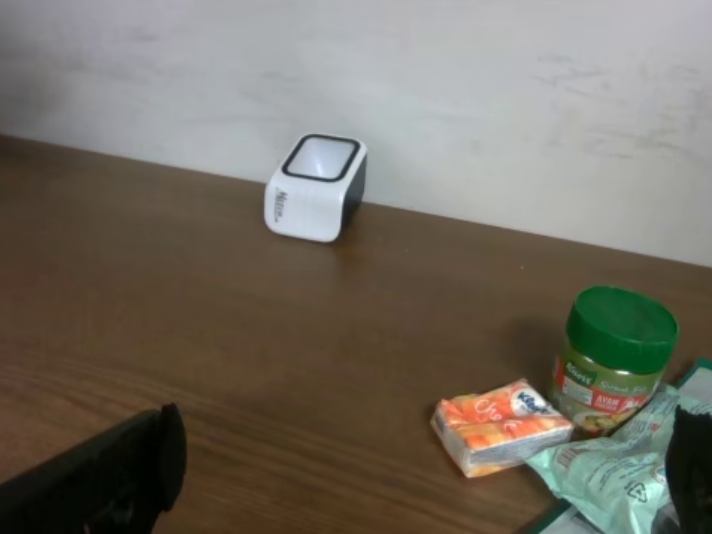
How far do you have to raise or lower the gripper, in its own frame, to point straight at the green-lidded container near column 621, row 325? down 3.4 in
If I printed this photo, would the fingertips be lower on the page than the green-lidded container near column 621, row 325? yes
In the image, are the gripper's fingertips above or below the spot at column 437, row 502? above
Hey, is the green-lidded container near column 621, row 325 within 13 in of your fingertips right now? yes
